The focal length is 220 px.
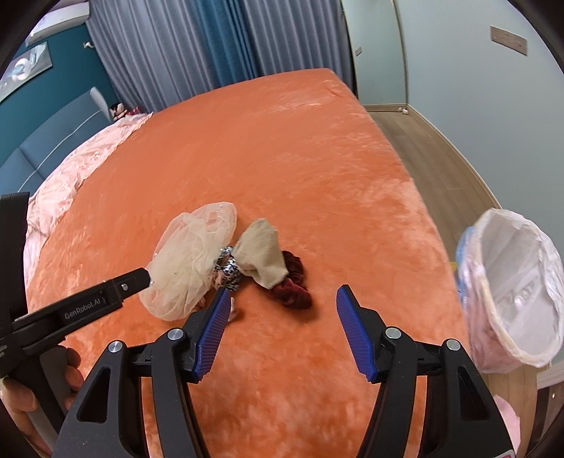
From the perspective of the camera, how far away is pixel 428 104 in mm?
1175

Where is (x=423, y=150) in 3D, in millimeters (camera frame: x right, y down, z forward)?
(919, -564, 1139)

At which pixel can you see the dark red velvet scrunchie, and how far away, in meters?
(291, 285), 0.207 meters

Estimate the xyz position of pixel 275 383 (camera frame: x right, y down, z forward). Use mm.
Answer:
(-8, 149, 188)

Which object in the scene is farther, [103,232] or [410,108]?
[410,108]

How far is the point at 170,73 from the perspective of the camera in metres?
1.416

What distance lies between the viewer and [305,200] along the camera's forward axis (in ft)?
1.125

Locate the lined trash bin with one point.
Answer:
(511, 292)

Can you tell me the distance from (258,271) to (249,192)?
222 millimetres

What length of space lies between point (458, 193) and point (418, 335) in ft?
3.621

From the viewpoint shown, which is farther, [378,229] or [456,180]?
[456,180]

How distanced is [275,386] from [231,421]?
6.6cm

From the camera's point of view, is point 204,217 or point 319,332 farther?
point 204,217

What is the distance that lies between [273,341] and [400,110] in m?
2.137

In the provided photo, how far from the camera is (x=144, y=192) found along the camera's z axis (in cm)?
50.3

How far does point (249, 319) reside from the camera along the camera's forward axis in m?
0.240

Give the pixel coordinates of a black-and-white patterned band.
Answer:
(228,268)

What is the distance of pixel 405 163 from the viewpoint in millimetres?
1086

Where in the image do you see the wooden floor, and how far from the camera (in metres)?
(423,141), 1.205 metres

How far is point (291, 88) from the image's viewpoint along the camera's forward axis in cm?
80.7

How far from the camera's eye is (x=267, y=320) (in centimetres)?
23.6
